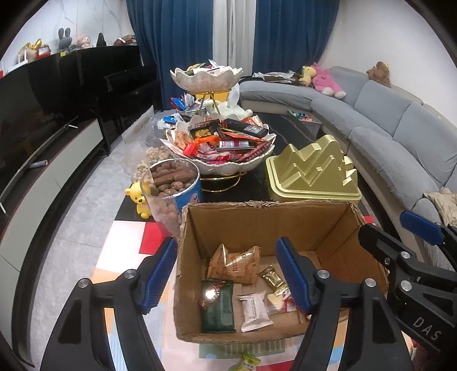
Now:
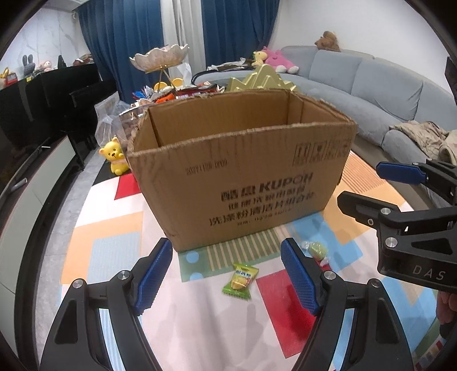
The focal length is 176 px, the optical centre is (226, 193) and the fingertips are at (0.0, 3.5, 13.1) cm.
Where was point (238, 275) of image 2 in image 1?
[243, 366]
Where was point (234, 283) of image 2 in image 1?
[239, 370]
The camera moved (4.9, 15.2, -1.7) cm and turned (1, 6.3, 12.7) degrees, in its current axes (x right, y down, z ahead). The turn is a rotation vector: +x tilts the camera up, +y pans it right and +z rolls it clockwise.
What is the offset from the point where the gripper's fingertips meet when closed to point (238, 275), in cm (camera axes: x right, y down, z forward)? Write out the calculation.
Match in image 1: (243, 366)
Lens distortion: too large to triangulate
Depth by eye ≈ 17.7 cm
Right of the camera ≈ 1.3 cm
Down from the camera ≈ 8.9 cm
Offset = (right, down, depth) - fingertips = (1.3, 8.9, 17.7) - (0.0, 3.5, 13.1) = (1.3, 5.4, 4.6) cm
Between the fingers? no
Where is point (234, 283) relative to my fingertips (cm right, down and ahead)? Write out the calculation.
Match in image 1: (239, 370)
Lens distortion: too large to triangulate
Depth by eye ≈ 17.2 cm
Right of the camera ≈ 0.8 cm
Down from the camera ≈ 9.6 cm
Offset = (right, down, depth) - fingertips = (0.8, 9.6, 17.2) - (0.0, 3.5, 13.1) = (0.8, 6.1, 4.1) cm
Between the fingers? no
